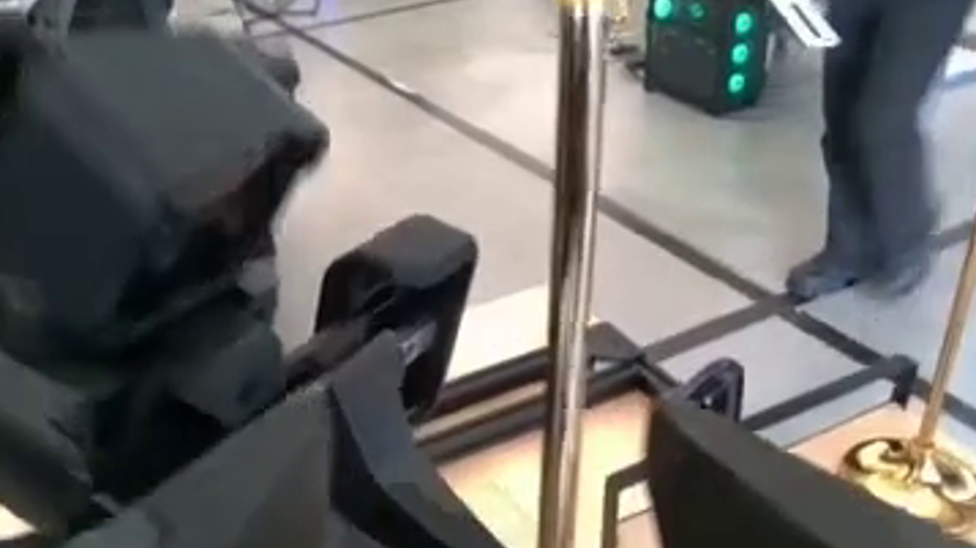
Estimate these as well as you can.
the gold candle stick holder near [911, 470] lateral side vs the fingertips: right
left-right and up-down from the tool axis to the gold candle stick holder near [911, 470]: 9.5 in right, 7.5 in down
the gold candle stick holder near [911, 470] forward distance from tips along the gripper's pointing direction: 11.4 in
